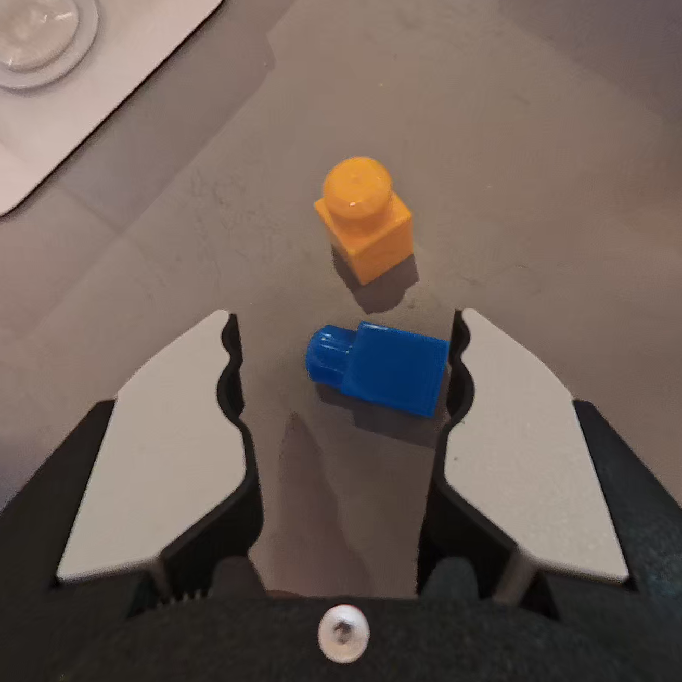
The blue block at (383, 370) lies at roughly 169 millimeters from the camera.
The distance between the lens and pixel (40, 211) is 254 millimeters.
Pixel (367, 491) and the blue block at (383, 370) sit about 60 millimeters from each other.
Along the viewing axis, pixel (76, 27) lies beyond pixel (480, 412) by 183 millimeters.
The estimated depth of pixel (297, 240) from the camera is 223 millimeters.
